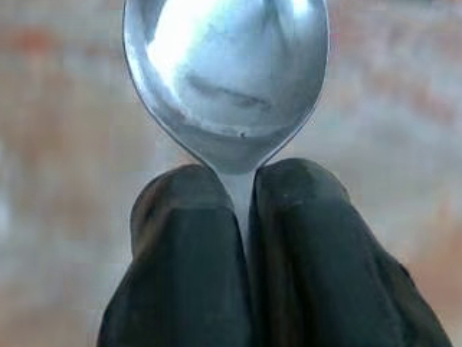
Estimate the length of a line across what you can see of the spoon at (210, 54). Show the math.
Actual size: about 4.1 cm
Opposite edges: (124, 14), (313, 104)
Size in the image = sqrt((313 - 124)^2 + (104 - 14)^2) = 209 px
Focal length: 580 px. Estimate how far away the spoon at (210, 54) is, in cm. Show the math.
Depth = focal length * actual size / size in the image = 580 * 4.1 / 209 = 11.4 cm
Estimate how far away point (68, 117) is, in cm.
42.7
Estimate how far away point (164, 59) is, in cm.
11.2
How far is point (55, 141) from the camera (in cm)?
39.6
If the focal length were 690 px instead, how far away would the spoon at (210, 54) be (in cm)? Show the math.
Depth = focal length * actual size / size in the image = 690 * 4.1 / 209 = 13.5 cm
